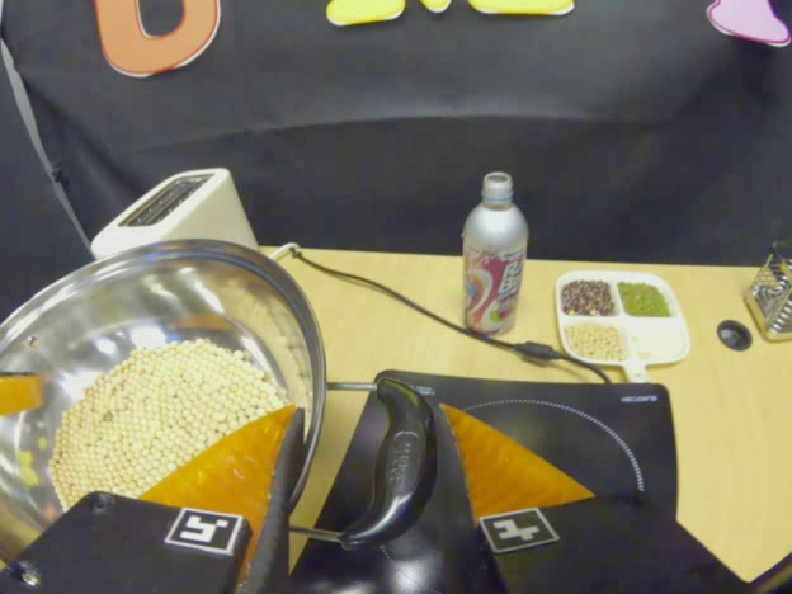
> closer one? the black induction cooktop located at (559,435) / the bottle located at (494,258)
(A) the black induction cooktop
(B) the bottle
A
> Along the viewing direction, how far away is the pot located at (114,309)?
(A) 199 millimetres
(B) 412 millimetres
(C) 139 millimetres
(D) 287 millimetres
D
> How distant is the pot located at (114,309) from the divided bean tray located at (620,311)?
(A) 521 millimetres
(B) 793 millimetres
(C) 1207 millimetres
A
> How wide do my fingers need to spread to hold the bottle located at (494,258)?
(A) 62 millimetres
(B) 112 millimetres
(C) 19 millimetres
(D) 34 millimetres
A
